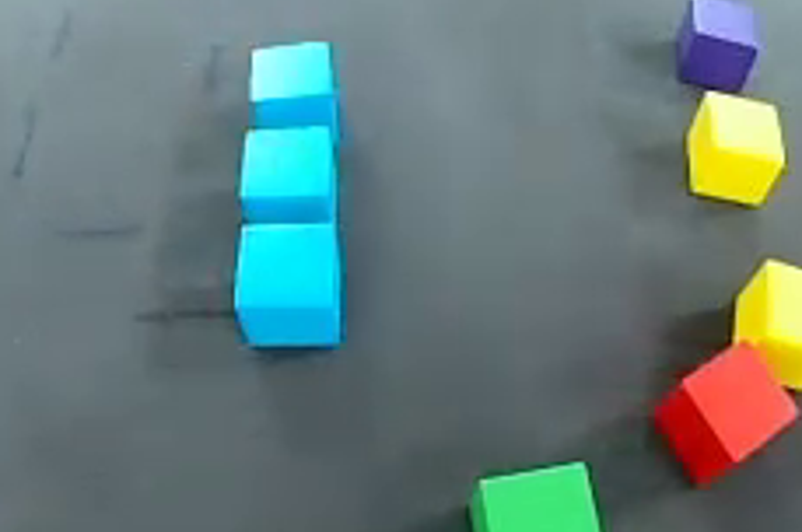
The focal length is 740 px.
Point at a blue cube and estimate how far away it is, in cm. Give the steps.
Position in the image: (285, 260)
Edge pixels: (288, 225), (288, 344)
Span in pixels = 344 - 225 = 119 px
Actual span ≈ 3.8 cm
Distance = focal length · actual span / span in pixels = 740 · 3.8 / 119 = 23.6 cm
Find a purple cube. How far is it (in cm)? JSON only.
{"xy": [723, 29], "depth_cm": 26.5}
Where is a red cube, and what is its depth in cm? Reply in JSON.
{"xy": [730, 407], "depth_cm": 19.3}
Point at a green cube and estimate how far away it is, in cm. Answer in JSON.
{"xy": [537, 519], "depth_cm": 18.6}
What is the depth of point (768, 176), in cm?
24.1
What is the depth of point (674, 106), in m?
0.285
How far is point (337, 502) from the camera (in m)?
0.222
